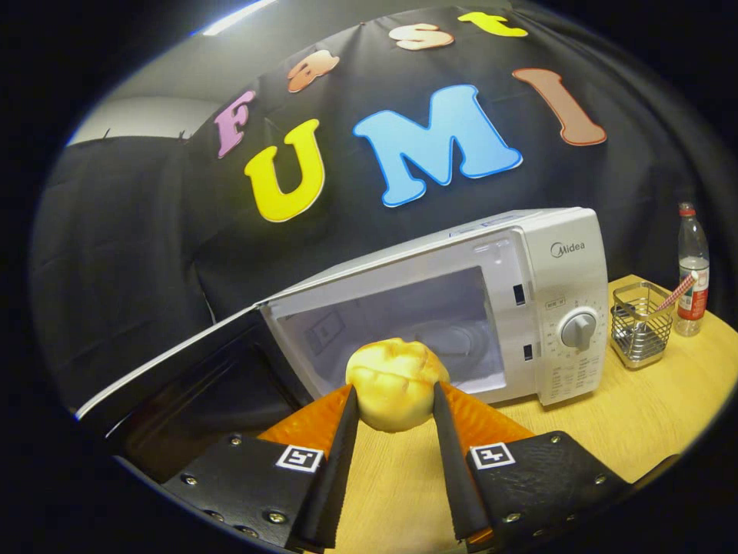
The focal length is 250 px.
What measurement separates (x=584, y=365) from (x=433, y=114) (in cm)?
61.4

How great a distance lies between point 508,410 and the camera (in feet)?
0.782

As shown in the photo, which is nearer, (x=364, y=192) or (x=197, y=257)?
(x=364, y=192)

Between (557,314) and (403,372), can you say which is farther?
(557,314)

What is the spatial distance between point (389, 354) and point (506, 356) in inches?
6.41

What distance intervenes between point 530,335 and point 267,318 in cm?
31.0

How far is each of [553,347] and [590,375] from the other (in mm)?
79

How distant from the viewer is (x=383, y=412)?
0.382ft

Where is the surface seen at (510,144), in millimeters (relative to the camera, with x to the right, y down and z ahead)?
(291, -334, 404)

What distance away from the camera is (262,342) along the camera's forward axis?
0.289 meters

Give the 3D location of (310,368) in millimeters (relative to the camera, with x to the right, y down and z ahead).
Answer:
(-87, 150, 336)

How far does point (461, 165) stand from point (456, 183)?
0.051 meters

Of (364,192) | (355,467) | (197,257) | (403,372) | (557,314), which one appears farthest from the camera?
(197,257)

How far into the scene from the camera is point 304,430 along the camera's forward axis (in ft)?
0.279

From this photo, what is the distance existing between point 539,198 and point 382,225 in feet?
1.209

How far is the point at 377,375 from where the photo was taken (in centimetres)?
13.0

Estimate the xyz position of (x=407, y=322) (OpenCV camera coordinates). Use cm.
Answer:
(8.1, 11.0, 51.6)

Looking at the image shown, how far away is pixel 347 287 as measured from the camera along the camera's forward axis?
0.249 meters

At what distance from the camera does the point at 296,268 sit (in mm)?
714

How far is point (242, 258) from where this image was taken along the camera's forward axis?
779 mm

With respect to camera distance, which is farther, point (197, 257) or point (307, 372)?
point (197, 257)

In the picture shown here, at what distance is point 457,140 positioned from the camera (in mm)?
452

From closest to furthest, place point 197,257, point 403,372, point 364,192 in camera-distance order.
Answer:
point 403,372 < point 364,192 < point 197,257
